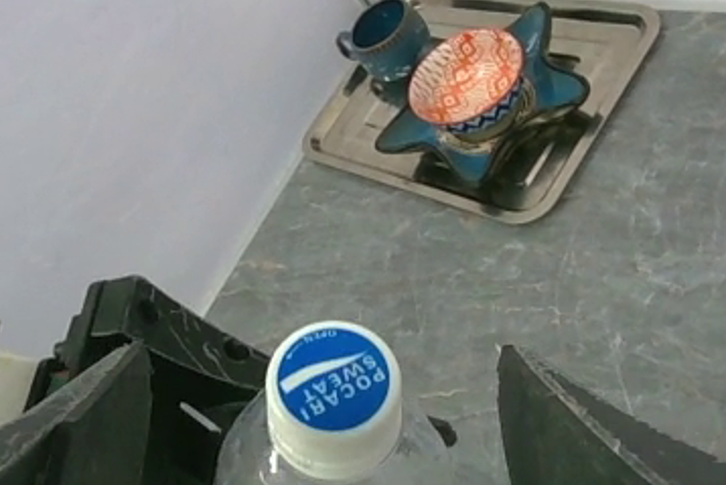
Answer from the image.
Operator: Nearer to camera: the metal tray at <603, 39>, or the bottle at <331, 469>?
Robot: bottle
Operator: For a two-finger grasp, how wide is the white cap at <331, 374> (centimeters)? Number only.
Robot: 2.9
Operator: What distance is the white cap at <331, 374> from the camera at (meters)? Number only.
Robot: 0.173
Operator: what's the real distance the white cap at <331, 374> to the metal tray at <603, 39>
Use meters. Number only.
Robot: 0.702
